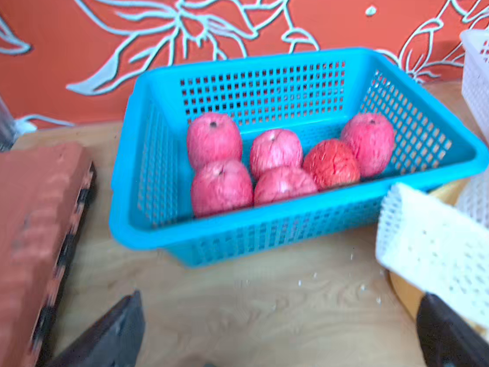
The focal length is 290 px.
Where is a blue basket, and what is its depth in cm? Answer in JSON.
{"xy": [302, 93], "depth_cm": 45.8}
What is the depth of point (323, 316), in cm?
27.0
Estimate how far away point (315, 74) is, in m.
0.449
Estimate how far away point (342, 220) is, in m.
0.305
